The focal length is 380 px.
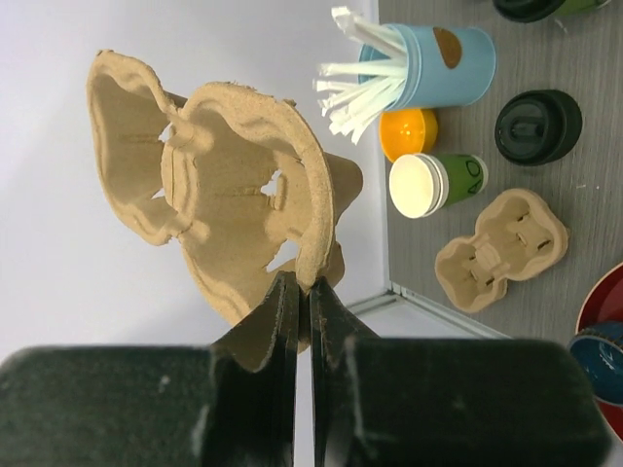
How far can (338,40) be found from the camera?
2.309ft

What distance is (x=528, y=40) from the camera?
1.538ft

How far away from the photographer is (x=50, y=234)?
1.832 ft

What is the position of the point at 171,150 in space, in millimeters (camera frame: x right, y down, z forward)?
(-69, -42, 186)

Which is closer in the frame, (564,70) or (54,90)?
(564,70)

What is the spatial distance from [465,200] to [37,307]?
68.2cm

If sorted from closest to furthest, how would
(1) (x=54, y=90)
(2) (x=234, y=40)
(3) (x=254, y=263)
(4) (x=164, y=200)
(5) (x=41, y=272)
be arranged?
(3) (x=254, y=263)
(4) (x=164, y=200)
(1) (x=54, y=90)
(5) (x=41, y=272)
(2) (x=234, y=40)

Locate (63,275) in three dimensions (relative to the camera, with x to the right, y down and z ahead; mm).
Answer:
(-380, 62, 579)

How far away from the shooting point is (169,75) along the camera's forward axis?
0.59 metres

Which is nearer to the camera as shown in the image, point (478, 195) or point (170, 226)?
point (170, 226)

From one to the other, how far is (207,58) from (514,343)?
67.0cm

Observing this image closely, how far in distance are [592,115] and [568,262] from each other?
17.9 centimetres

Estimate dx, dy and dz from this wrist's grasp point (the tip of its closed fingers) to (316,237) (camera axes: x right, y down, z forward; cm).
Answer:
(0.5, -1.7, -2.6)

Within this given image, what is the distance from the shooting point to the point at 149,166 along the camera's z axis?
0.26m

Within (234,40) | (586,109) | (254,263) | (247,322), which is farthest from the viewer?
(234,40)

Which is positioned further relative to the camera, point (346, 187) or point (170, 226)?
point (170, 226)

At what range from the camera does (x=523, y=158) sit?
1.508ft

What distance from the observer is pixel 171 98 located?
18.4 centimetres

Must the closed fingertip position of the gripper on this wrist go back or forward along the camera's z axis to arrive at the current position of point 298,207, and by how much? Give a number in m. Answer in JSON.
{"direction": "forward", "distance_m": 0.035}

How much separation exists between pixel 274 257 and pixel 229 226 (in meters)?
0.03

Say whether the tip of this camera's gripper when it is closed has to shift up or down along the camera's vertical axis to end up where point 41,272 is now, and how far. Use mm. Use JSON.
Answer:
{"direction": "down", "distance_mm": 38}

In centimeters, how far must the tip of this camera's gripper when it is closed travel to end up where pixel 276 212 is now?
6.0

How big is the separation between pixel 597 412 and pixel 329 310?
0.245 ft

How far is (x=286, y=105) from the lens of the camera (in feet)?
0.40

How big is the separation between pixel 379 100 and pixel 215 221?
1.221ft

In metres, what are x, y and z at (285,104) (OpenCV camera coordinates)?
(-0.009, -0.042, 0.123)

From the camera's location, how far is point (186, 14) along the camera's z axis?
0.58 m
